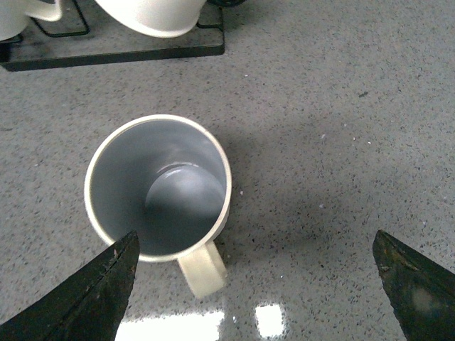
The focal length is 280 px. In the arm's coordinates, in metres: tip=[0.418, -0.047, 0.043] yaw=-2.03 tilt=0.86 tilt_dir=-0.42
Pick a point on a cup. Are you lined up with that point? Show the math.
Cup: pixel (158, 181)
Spot straight below the gripper: (243, 257)
Offset right in the picture: about -0.075 m
Offset up in the picture: about 0.064 m
Picture right, in the arm's axes = (cos(yaw), sin(yaw)) = (cos(-2.03), sin(-2.03)) = (-0.443, -0.896)
Picture up, in the arm's axes = (-sin(yaw), cos(yaw)) = (0.896, -0.443)
Move = offset right * picture right + offset up * picture up = -0.075 * (-0.443, -0.896) + 0.064 * (0.896, -0.443) = (0.091, 0.039) m
Target = tip + move = (0.418, -0.047) + (0.091, 0.039) = (0.509, -0.008) m
Length of the move = sqrt(0.091^2 + 0.039^2) = 0.099 m
Lined up (within 0.02 m)? 0.099 >= 0.02, so no
